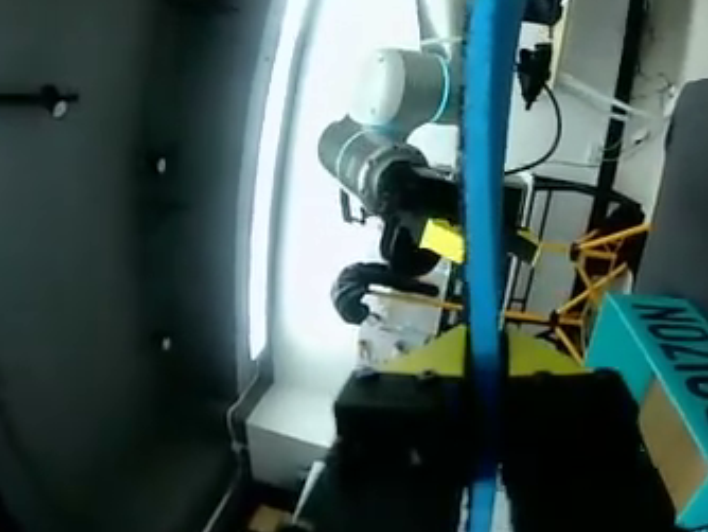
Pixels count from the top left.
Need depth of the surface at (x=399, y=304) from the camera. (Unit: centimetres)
323.5
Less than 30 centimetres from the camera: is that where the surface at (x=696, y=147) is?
No.
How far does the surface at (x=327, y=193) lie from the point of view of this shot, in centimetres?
342.6
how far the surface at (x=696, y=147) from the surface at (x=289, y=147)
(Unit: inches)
121.8
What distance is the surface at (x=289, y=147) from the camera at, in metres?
3.398
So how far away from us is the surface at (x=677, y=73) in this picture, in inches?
74.4
